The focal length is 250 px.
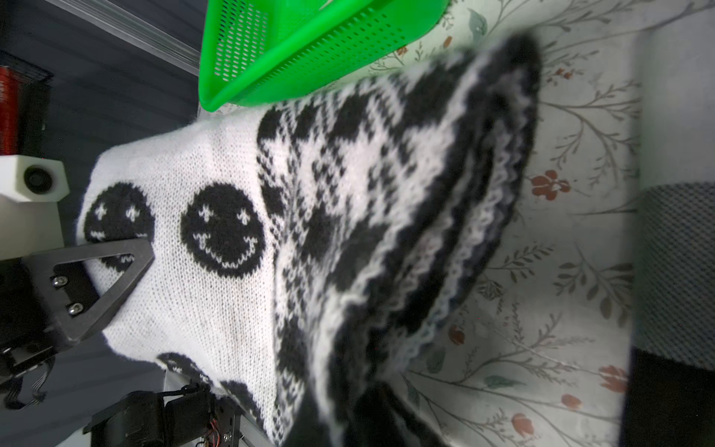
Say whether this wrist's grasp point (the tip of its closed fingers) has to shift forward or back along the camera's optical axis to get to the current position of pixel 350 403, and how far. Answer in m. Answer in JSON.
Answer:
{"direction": "back", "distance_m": 0.033}

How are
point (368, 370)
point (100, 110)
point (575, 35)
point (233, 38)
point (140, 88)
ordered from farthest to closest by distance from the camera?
point (140, 88)
point (100, 110)
point (233, 38)
point (575, 35)
point (368, 370)

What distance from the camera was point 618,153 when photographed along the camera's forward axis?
0.480ft

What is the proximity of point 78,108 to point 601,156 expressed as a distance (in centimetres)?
86.3

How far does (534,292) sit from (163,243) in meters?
0.27

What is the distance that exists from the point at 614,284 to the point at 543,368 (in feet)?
0.20

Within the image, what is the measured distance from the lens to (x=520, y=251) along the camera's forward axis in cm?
17.1

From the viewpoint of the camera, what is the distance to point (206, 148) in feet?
0.61

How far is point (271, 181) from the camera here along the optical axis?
0.535 ft

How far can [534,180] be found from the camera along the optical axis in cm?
17.1

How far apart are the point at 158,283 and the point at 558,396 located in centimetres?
28.4

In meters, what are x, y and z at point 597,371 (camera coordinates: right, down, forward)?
(0.140, 0.079, 0.141)

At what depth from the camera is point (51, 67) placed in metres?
0.52

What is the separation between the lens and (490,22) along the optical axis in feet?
0.67

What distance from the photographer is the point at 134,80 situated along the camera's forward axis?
0.62 meters

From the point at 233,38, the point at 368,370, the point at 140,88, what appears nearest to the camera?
the point at 368,370

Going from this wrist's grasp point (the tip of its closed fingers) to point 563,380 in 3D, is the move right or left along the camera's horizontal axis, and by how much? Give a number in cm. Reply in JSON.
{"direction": "right", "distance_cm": 12.8}

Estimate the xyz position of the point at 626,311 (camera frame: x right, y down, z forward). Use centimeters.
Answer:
(15.1, 4.6, 13.6)

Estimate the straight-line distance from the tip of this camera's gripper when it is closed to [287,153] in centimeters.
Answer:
11.0

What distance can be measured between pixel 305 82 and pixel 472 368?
1.046 ft

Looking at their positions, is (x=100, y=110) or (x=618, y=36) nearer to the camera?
(x=618, y=36)

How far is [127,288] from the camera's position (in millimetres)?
195

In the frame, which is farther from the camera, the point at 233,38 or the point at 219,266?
the point at 233,38

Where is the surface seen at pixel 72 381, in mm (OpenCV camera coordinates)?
(-567, 311, 514)

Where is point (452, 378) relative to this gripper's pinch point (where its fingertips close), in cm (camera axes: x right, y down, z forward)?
(7.8, 6.1, 9.5)

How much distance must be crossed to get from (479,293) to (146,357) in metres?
0.29

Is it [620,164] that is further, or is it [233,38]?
[233,38]
